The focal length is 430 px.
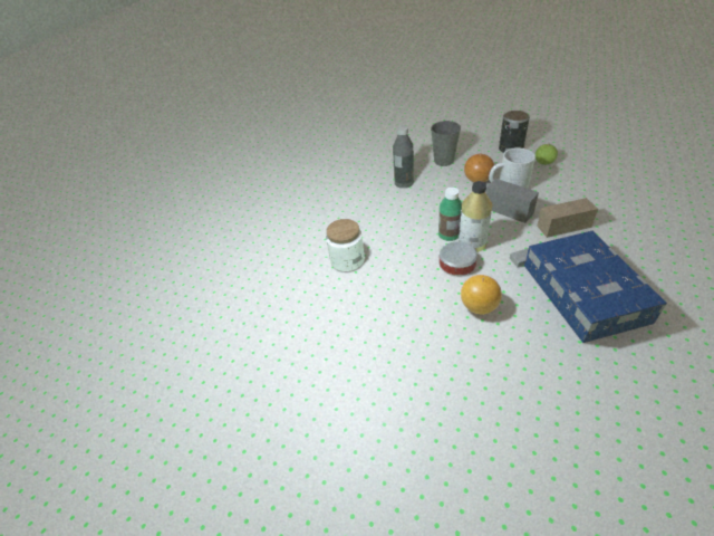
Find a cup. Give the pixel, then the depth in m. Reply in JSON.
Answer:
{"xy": [445, 142], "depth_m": 1.228}

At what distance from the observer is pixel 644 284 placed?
2.689 feet

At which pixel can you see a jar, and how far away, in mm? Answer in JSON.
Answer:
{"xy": [345, 245], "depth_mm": 955}

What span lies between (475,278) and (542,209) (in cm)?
30.2

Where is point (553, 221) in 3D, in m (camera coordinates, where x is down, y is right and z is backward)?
(-0.108, 0.457, -0.996)

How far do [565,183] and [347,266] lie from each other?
658mm

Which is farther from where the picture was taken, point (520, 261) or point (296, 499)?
point (520, 261)

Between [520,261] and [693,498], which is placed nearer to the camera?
[693,498]

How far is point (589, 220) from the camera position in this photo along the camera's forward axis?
3.344 feet

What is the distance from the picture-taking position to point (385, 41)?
2.151 metres

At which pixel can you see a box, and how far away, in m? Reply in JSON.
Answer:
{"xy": [592, 286], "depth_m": 0.828}

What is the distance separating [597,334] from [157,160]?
143.7cm

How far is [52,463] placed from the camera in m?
0.749

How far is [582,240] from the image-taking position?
92.0cm

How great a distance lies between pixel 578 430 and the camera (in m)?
0.700

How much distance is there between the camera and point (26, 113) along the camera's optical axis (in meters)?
1.948

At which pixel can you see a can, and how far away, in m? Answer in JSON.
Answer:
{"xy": [457, 258], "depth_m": 0.960}

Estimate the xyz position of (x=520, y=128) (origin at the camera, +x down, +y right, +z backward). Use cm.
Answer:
(-40.1, 47.2, -123.8)

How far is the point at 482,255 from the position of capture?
100.9 cm

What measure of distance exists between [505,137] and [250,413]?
103.4 centimetres

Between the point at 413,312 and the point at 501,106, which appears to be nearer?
the point at 413,312
